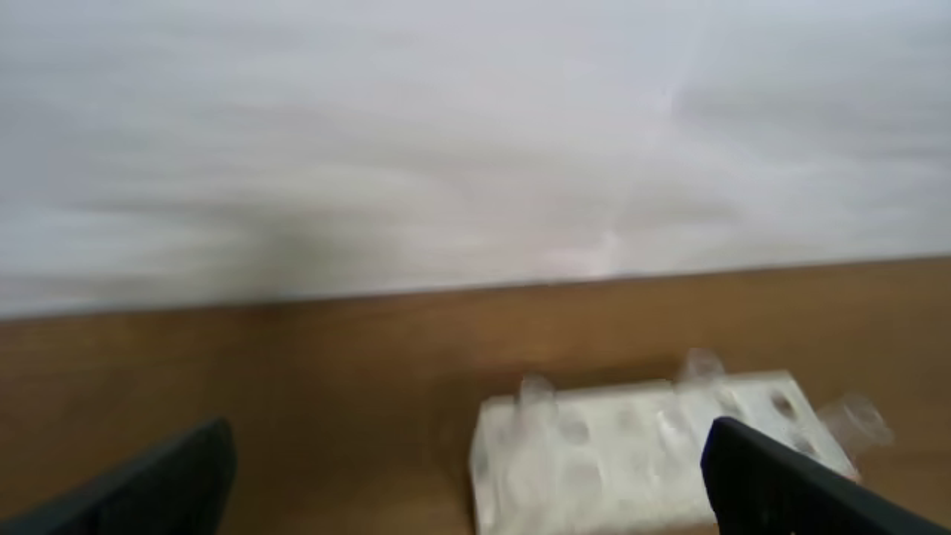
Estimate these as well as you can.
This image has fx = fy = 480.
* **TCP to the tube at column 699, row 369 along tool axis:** 23.1 cm
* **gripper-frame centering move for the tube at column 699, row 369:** right 17.3 cm, down 15.9 cm
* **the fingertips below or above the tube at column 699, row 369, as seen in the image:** below
